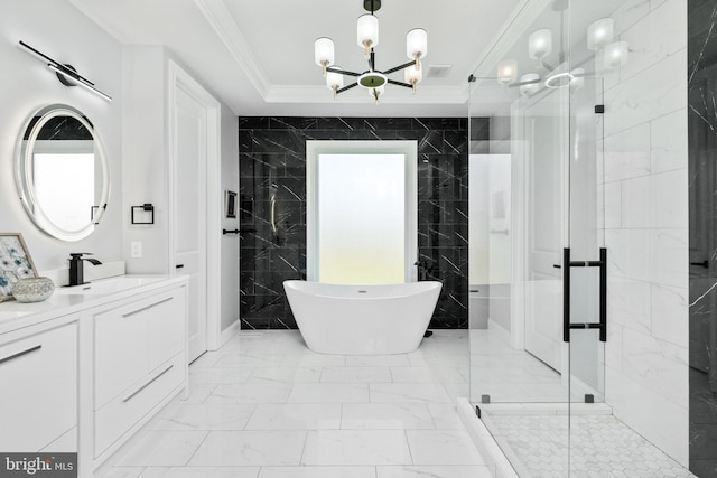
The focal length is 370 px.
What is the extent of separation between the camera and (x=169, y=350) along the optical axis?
2340mm

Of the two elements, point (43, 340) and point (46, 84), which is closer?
point (43, 340)

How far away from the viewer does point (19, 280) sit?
1646 mm

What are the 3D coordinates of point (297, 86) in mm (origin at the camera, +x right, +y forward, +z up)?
(-635, 3896, 1586)

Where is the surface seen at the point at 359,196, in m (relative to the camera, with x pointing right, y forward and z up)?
(0.01, 4.60, 0.52)

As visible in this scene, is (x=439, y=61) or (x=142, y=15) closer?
(x=142, y=15)

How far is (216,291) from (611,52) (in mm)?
3528

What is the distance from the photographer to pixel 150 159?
267 cm

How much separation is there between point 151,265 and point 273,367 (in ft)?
4.30

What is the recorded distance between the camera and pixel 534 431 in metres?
1.66

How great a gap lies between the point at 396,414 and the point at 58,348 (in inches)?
72.2

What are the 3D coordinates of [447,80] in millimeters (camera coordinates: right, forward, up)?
(893, 3754, 1595)

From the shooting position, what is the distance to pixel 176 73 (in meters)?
2.85

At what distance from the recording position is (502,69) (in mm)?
2039

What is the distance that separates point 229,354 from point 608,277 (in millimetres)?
3187

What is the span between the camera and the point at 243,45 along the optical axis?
2.99 meters

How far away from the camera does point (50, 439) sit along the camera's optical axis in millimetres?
1433

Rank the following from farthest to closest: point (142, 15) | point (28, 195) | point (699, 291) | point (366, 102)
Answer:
point (366, 102) > point (142, 15) > point (28, 195) > point (699, 291)

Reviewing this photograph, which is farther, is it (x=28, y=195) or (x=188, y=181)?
(x=188, y=181)

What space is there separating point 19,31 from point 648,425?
3.40 metres

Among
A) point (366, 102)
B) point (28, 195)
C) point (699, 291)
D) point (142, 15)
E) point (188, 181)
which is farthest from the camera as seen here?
point (366, 102)

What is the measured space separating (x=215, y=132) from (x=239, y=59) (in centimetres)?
92

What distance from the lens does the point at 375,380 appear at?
2.97m
